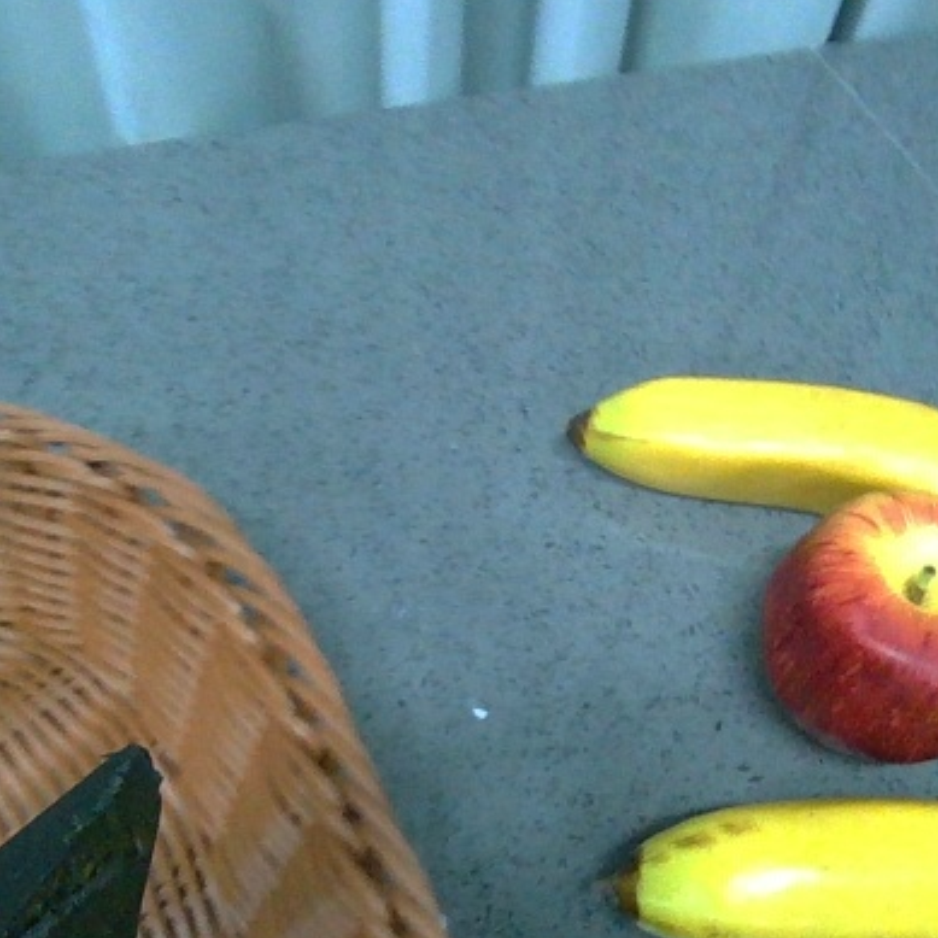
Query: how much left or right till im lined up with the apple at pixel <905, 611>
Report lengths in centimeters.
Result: right by 9.9 centimeters
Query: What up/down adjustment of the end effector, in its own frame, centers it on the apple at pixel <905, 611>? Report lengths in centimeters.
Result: down by 5.6 centimeters
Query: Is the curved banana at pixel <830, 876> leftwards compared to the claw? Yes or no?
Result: no
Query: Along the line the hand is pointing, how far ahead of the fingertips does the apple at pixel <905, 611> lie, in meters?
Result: 0.115 meters
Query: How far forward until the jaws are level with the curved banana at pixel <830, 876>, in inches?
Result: 3.0 inches
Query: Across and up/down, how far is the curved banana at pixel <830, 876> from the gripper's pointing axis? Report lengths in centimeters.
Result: right by 7.7 centimeters / down by 10.4 centimeters
